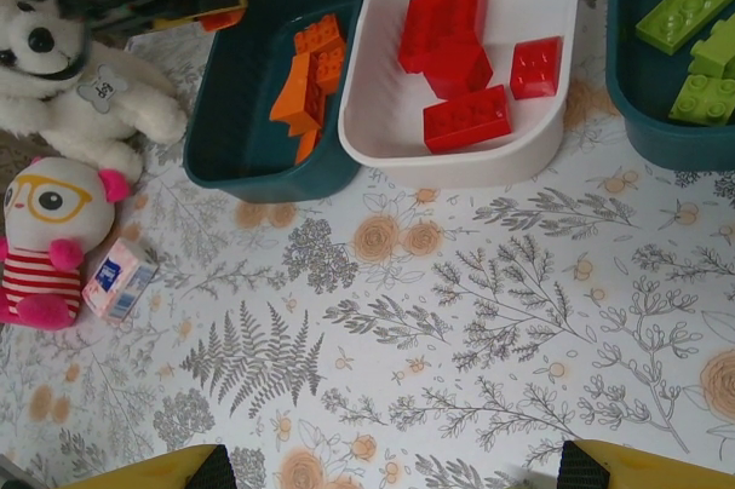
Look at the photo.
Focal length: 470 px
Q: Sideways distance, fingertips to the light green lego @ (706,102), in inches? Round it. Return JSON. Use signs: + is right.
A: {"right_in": 8}
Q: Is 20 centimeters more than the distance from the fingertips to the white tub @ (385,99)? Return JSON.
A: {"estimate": false}
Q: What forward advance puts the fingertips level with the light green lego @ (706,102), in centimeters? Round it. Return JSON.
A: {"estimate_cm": 23}
